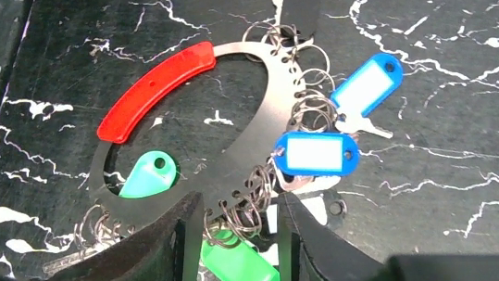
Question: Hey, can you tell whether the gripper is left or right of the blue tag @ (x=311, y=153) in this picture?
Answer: Left

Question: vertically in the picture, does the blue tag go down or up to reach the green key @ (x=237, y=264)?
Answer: Down

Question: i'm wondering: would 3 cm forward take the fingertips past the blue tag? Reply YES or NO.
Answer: NO

